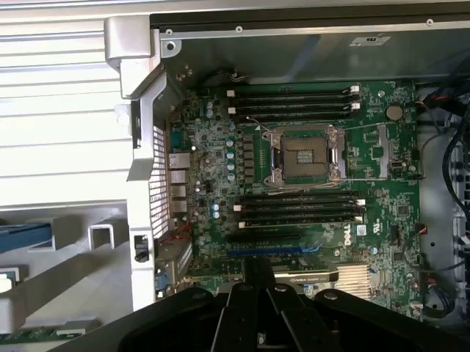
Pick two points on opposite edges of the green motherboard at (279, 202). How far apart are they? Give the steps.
True span ≈ 29.3 cm
Endpoints: (185, 205), (419, 199)
Span in pixels = √((419 − 185)² + (205 − 199)²) = 234 px
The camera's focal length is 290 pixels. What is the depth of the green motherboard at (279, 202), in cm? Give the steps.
Depth = focal length × true span ÷ span in pixels = 290 × 29.3 ÷ 234 = 36.3 cm
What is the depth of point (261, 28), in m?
0.206
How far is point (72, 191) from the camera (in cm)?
37.5
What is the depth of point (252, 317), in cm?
8.6
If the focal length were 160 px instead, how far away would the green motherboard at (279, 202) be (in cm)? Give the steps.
Depth = focal length × true span ÷ span in pixels = 160 × 29.3 ÷ 234 = 20.0 cm
